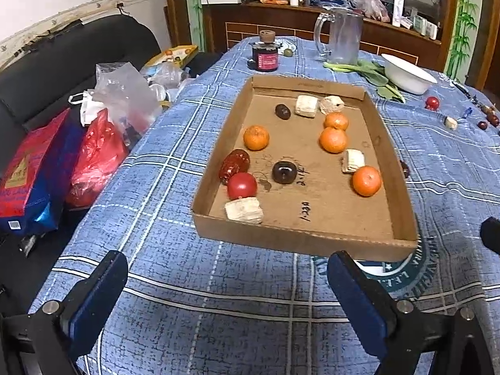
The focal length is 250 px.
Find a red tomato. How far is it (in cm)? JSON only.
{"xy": [242, 185], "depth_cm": 24.3}
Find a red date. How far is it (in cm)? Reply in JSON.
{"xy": [233, 165], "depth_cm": 26.5}
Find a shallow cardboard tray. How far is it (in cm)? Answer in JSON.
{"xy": [303, 241], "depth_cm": 19.4}
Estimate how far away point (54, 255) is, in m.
0.57
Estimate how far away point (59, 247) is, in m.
0.58
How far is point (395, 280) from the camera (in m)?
0.18
